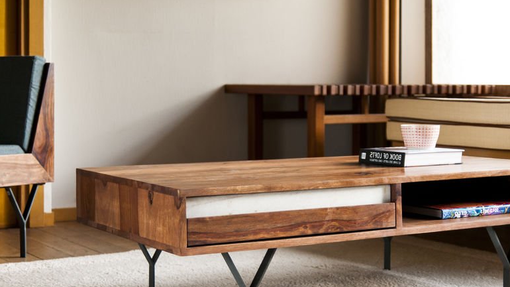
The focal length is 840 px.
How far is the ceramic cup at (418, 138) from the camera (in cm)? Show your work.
Edge pixels: (400, 131), (440, 131)
Real span ≈ 11.5 cm
Apparent span = 440 - 400 = 40 px
Distance = focal length * real span / apparent span = 840 * 11.5 / 40 = 241.5 cm
